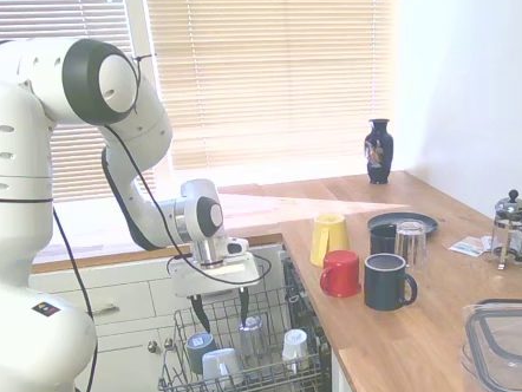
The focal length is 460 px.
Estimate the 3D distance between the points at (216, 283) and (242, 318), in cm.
10.2
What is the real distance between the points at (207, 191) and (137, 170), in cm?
21.9
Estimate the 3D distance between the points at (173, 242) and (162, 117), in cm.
28.3
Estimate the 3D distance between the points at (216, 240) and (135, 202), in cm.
20.2
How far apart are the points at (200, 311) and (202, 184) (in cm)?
29.3
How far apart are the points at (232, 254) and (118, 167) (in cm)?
32.8
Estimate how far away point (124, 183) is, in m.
0.823
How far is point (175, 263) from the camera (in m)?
1.057
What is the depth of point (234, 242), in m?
1.031
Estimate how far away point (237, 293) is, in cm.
106.6
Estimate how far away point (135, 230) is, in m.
0.921
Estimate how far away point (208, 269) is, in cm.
105.0
